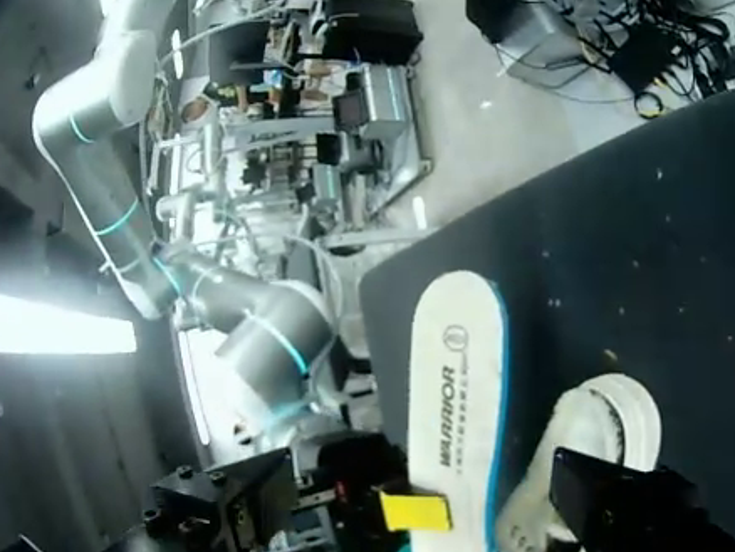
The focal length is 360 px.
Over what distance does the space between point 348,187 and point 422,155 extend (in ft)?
4.418

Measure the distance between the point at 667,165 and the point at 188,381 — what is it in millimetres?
4916

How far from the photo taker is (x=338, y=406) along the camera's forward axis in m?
1.419

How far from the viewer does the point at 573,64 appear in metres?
0.739

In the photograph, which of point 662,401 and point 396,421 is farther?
point 396,421

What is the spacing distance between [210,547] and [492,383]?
0.115 m

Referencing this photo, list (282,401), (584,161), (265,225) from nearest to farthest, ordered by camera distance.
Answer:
(584,161) < (282,401) < (265,225)

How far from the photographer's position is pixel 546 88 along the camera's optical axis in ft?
2.865

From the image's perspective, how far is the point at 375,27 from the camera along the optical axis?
5.504 ft

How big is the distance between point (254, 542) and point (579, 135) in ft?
3.715

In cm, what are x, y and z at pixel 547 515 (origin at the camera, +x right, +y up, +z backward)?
(13.2, -17.8, -19.5)

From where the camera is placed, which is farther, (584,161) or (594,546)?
(584,161)

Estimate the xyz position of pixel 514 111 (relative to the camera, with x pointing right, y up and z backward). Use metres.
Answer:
(0.520, 0.644, -1.160)

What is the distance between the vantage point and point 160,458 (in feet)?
11.896

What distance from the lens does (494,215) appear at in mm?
337

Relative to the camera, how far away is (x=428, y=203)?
187.1 cm

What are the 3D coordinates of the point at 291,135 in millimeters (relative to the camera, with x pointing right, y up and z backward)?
(-492, 884, -2064)

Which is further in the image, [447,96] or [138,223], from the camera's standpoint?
[447,96]

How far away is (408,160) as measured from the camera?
1.908 m

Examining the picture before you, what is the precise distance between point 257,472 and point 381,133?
2071 millimetres

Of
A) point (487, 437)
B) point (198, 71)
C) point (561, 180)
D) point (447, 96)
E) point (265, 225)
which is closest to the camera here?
point (487, 437)

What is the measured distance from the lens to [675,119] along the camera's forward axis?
0.143 meters

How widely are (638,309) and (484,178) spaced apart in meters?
1.320
